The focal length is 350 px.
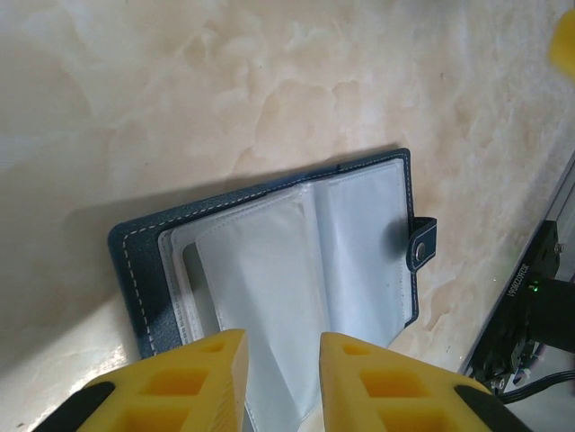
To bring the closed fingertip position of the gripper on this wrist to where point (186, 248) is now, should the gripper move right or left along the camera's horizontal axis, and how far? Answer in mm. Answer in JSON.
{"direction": "left", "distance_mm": 31}

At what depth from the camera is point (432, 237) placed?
0.198 m

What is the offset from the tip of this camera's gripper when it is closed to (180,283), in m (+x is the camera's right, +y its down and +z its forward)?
(-0.033, -0.014, 0.018)

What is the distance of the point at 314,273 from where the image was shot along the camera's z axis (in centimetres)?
15.0

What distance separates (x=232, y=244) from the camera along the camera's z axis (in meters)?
0.122

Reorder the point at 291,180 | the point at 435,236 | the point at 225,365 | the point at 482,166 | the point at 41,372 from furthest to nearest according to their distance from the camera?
the point at 482,166, the point at 435,236, the point at 291,180, the point at 41,372, the point at 225,365

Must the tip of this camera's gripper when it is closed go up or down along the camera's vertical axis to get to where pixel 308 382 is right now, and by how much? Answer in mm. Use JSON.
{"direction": "down", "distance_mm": 38}

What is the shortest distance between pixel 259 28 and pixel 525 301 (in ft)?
1.116

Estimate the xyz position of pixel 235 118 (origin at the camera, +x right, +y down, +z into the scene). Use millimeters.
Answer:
(-17, -37, 129)

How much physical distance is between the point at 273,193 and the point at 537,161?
1.101 feet

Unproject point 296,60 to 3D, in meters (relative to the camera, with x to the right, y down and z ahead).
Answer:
(0.006, -0.065, 0.144)

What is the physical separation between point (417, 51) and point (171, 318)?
18.8cm

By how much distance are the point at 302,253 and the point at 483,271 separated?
0.716 ft

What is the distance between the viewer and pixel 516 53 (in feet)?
0.936

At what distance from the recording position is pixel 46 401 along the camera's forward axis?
0.330ft

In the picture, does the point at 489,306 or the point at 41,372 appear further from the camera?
the point at 489,306

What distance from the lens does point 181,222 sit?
112mm

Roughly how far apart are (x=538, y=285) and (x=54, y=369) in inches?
15.10

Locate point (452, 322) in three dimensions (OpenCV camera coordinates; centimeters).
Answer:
(12.8, 7.8, 26.4)

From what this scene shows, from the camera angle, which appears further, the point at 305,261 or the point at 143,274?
the point at 305,261

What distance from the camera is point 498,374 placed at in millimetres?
317

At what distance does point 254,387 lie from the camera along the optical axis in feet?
0.444

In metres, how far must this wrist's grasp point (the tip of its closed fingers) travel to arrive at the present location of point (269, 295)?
0.042

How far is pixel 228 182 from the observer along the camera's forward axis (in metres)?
0.131

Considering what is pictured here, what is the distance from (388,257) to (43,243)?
151mm

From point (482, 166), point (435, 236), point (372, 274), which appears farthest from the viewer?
point (482, 166)

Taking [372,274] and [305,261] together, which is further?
[372,274]
